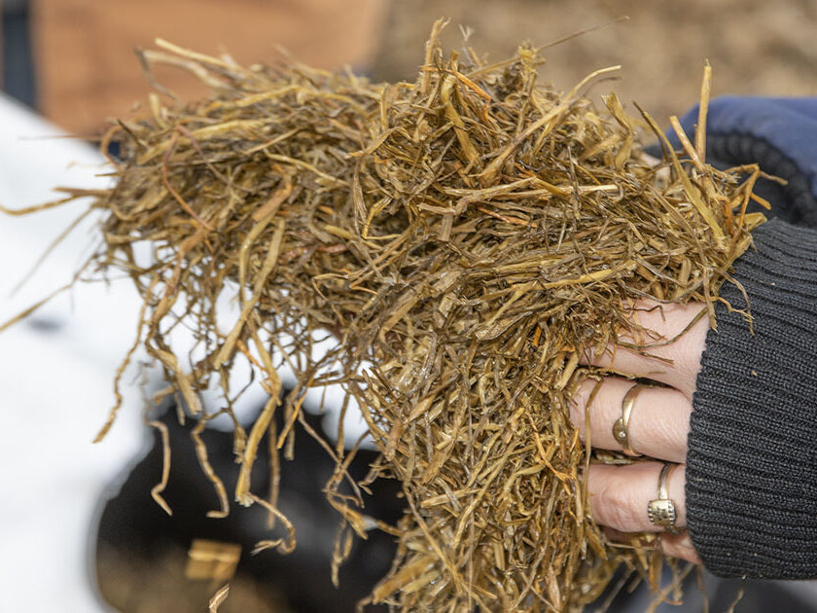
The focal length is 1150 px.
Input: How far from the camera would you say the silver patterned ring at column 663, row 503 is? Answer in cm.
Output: I'd estimate 33.8 cm.
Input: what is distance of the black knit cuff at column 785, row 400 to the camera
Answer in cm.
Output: Looks like 32.0 cm.
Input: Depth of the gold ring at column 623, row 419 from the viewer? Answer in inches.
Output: Roughly 13.3 in from the viewpoint.
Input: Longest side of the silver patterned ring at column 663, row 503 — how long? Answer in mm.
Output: Probably 19 mm.
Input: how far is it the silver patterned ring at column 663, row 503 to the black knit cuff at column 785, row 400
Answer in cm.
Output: About 4.7 cm apart.
